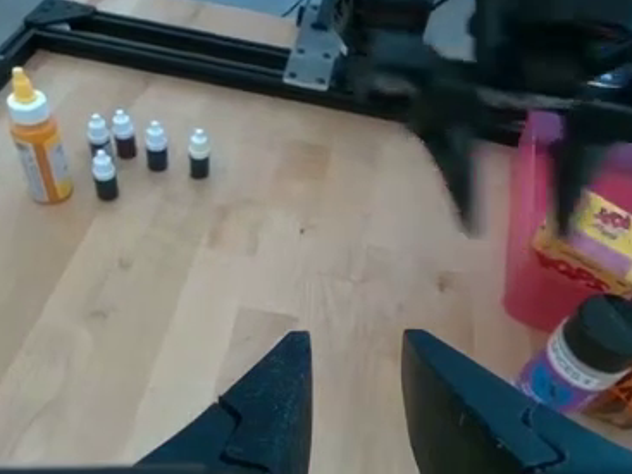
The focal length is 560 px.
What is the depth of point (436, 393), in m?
0.084
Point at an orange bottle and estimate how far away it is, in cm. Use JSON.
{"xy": [35, 135], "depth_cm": 42.3}
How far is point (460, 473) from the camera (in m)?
0.076
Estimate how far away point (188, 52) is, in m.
0.625
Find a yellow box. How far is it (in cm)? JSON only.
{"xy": [610, 254], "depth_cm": 36.9}
